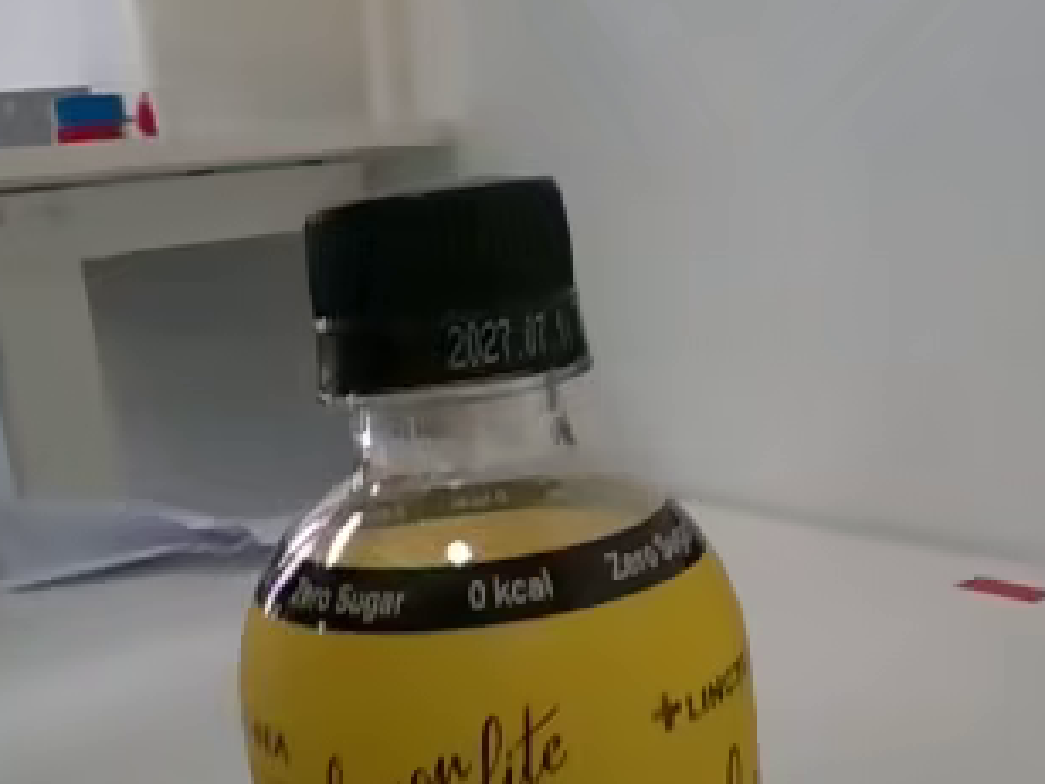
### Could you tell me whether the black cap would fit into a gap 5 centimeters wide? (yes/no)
Yes

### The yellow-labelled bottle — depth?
~13.7 centimeters

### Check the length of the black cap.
~2.8 centimeters

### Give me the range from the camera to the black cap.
~13.9 centimeters

